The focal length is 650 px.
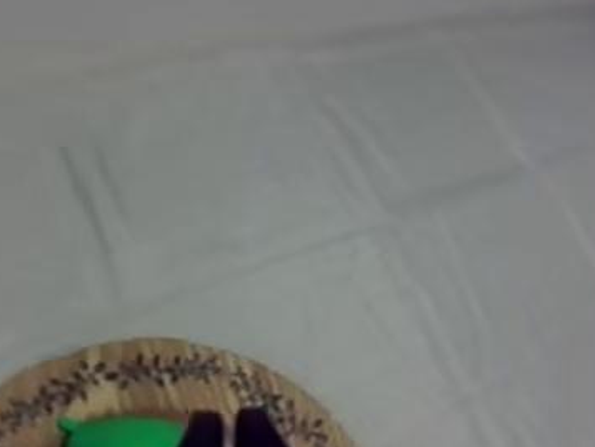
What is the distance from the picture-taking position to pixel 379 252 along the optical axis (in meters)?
0.54

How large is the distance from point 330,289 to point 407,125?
0.20 meters

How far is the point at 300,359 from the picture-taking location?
48.1 cm

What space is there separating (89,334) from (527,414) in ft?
1.18

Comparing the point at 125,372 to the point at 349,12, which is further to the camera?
the point at 349,12

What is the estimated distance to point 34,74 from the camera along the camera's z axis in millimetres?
499

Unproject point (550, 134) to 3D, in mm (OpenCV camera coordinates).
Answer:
(286, -101, 682)

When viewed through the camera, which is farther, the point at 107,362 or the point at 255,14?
the point at 255,14

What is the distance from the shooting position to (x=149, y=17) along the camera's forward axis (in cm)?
52.2

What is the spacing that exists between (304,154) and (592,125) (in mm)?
384

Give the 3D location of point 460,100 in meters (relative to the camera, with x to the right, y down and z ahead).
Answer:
(0.175, -0.130, 0.664)

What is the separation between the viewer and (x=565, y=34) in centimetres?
80.5

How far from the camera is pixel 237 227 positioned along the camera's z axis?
1.711 ft

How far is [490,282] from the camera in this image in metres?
0.56

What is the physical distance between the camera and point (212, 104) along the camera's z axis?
1.895 ft

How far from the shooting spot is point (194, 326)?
0.47 metres

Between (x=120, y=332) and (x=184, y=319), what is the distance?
0.05 meters

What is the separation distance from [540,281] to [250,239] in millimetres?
274

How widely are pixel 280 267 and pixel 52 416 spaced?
211 mm

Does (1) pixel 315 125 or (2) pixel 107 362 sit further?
(1) pixel 315 125

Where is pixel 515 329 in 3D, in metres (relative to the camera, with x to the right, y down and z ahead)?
(0.193, 0.090, 0.538)
